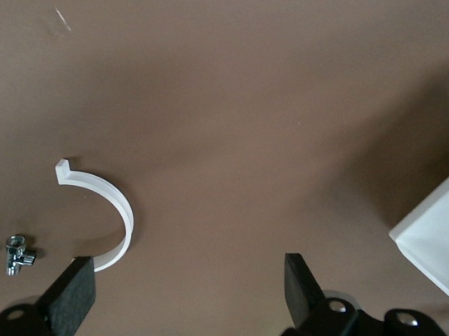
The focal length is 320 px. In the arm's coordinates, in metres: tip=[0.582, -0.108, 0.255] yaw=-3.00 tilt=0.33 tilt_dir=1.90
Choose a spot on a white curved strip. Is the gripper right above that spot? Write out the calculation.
White curved strip: pixel (127, 217)
Spot straight below the gripper: (189, 107)
Error right in the picture ~ -0.091 m
Error up in the picture ~ -0.148 m
Picture right, in the arm's axes = (cos(yaw), sin(yaw)) = (cos(-3.00), sin(-3.00)) = (-0.990, -0.141)
Picture up, in the arm's axes = (-sin(yaw), cos(yaw)) = (0.141, -0.990)
Move = error right * picture right + error up * picture up = -0.091 * (-0.990, -0.141) + (-0.148) * (0.141, -0.990) = (0.069, 0.159) m
New position = tip + move = (0.582, -0.108) + (0.069, 0.159) = (0.651, 0.051) m
Distance to move = sqrt(0.069**2 + 0.159**2) = 0.173 m
Lined up (within 0.02 m)? 0.173 >= 0.02, so no
